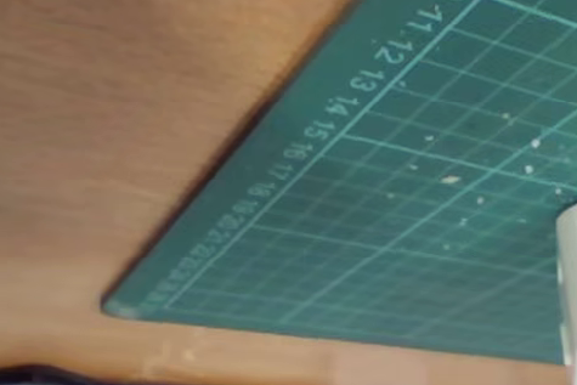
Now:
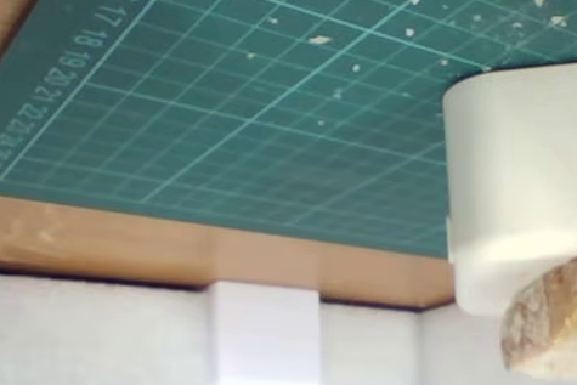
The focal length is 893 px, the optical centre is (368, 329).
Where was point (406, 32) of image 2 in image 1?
[526, 169]
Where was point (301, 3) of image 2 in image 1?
[439, 151]
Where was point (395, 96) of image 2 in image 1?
[513, 222]
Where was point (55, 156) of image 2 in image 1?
[214, 286]
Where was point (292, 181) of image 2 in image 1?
[415, 298]
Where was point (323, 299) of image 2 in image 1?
out of view
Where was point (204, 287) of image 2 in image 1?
out of view
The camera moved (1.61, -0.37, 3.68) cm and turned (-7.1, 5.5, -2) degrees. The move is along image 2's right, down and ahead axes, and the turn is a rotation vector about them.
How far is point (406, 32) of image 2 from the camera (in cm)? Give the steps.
In image 1: (526, 169)
Lens distortion: small
Corrected for the turn = (526, 169) rotated by (7.1, -5.5, 2) degrees = (450, 59)
Shift in x = 450 - 406 = 44 px
Pixels from centre = 450 - 368 = 82 px
Depth = (focal length * move right - pixels from centre * move ahead) / shift = (893 * 1.61 - 82 * 3.68) / 44 = (1437.73 - 301.76) / 44 = 1135.97 / 44 = 25.8 cm
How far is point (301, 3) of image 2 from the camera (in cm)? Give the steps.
In image 1: (439, 151)
Lens distortion: small
Corrected for the turn = (439, 151) rotated by (7.1, -5.5, 2) degrees = (362, 34)
Shift in x = 362 - 301 = 61 px
Pixels from centre = 362 - 368 = -6 px
Depth = (focal length * move right - pixels from centre * move ahead) / shift = (893 * 1.61 - (-6) * 3.68) / 61 = (1437.73 - (-22.08)) / 61 = 1459.81 / 61 = 23.9 cm
